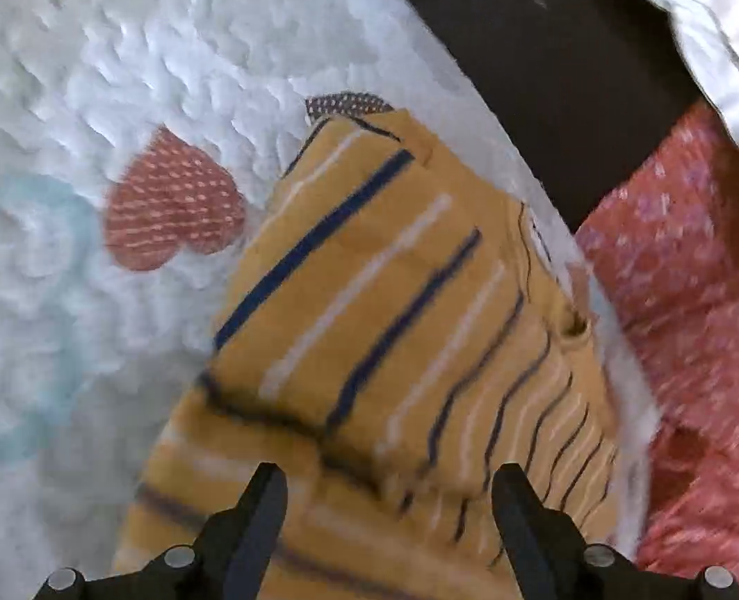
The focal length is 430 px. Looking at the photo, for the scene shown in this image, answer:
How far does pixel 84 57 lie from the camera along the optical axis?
0.131 m

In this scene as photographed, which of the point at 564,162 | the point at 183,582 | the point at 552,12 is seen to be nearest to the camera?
the point at 183,582

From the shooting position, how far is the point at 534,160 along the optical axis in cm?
43.2

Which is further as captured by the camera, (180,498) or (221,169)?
(221,169)

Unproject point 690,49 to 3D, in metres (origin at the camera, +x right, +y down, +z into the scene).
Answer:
(0.243, -0.210, 0.223)

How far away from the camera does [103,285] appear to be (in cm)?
12.9

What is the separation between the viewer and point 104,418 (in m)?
0.118

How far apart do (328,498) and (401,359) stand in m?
0.062

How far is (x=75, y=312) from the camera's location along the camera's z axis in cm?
12.0

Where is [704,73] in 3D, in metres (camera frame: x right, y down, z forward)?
(0.266, -0.200, 0.234)

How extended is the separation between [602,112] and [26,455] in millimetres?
500

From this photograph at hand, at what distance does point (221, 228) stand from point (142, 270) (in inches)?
1.54

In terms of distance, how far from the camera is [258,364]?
0.448 feet

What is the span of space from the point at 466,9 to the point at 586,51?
121mm

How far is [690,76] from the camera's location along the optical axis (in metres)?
0.290

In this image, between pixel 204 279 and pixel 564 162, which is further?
pixel 564 162

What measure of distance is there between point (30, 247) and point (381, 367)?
136 millimetres

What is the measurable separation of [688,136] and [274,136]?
0.408 meters

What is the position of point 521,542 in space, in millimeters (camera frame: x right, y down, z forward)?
(34, 54, 81)

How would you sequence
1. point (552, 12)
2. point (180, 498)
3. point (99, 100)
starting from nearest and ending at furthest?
point (180, 498)
point (99, 100)
point (552, 12)

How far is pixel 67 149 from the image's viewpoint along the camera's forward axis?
0.126 meters

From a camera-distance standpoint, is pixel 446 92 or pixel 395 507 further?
pixel 446 92

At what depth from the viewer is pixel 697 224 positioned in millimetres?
389
